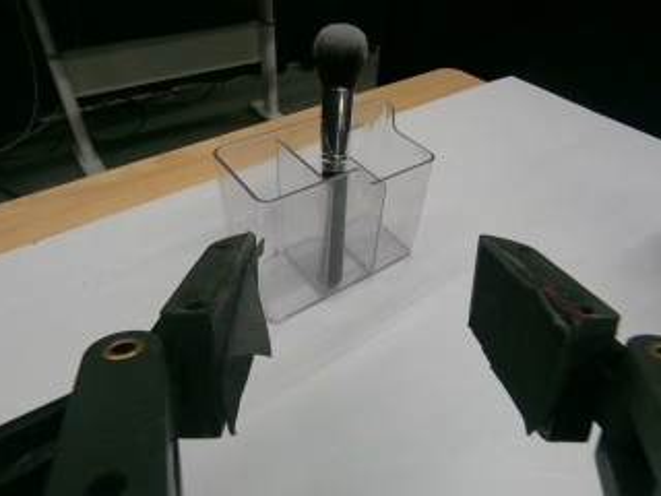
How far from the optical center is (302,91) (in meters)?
2.096

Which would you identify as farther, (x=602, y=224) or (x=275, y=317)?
(x=602, y=224)

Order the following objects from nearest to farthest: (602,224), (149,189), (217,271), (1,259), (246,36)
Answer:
1. (217,271)
2. (1,259)
3. (602,224)
4. (149,189)
5. (246,36)

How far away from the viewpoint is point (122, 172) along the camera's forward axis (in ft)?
1.451

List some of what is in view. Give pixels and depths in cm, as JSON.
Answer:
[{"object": "organizer", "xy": [323, 207], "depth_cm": 25.1}]

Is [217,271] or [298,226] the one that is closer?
[217,271]

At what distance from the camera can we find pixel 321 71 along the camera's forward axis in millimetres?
269

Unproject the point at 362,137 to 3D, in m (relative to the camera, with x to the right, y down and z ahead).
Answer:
(0.022, -0.078, 0.318)

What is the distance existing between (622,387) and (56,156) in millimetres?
1931

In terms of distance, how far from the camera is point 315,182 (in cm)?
25.6

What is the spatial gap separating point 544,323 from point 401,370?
0.681 feet

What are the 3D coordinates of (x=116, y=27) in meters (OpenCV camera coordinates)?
(-0.779, -0.801, 1.608)

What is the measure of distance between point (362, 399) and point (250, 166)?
0.503 feet

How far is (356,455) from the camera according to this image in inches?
9.25

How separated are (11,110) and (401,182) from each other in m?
1.880

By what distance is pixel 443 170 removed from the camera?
1.426 ft

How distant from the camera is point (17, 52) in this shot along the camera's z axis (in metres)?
1.537

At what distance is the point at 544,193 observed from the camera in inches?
16.38
